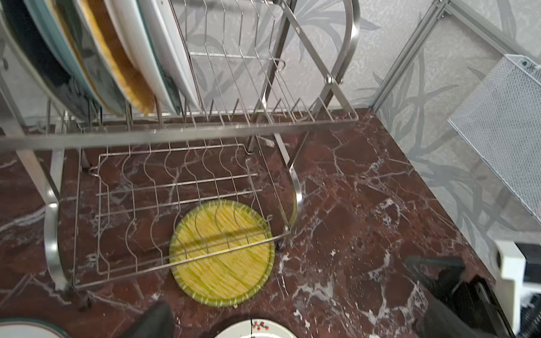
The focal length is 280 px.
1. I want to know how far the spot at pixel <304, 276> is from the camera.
~535 millimeters.
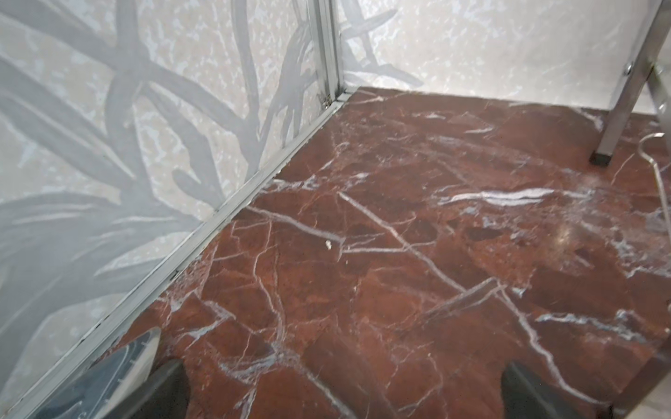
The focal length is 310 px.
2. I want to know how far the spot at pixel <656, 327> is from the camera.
~179 millimeters.
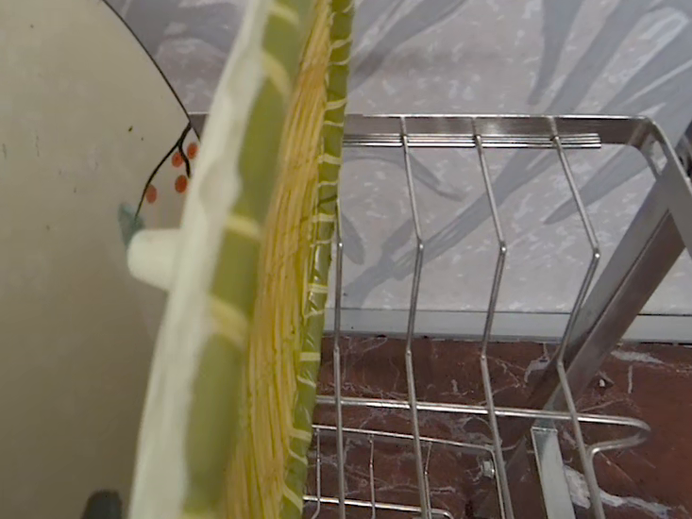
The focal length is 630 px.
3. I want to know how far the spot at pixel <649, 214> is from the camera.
~238 millimeters.
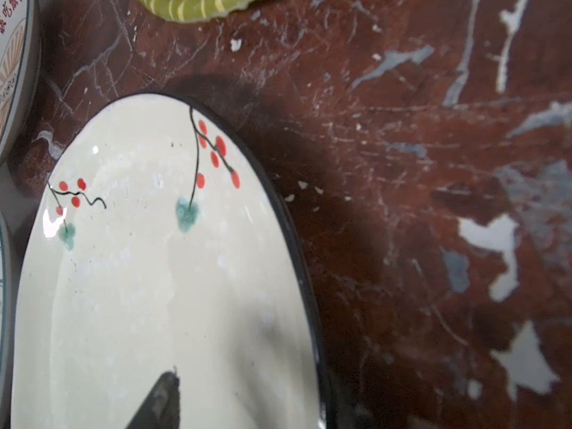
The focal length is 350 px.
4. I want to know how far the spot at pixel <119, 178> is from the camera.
~163 millimeters.
